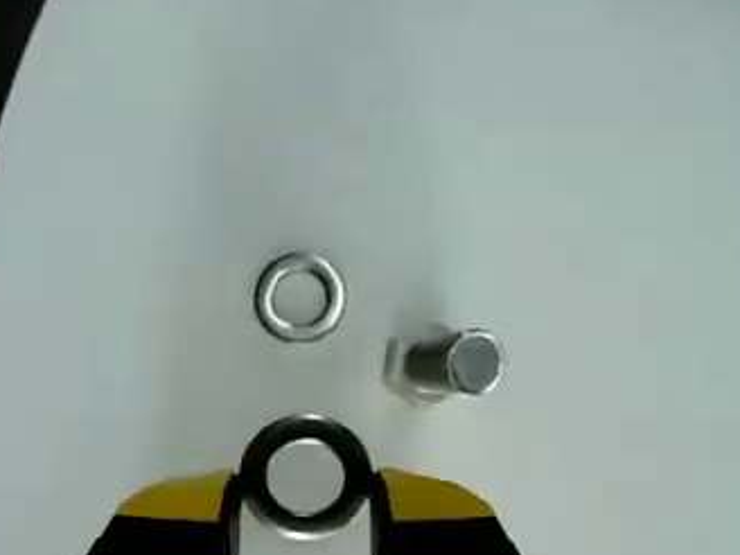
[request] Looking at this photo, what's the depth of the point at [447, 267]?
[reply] I'd say 20.0cm.
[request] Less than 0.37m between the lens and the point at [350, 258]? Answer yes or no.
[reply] yes
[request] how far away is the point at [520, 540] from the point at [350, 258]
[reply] roughly 14.6cm
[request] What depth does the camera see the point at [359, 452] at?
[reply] I'd say 13.0cm.
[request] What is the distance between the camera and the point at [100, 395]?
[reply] It's about 17.4cm away.
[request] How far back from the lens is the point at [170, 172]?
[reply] Roughly 19.5cm.
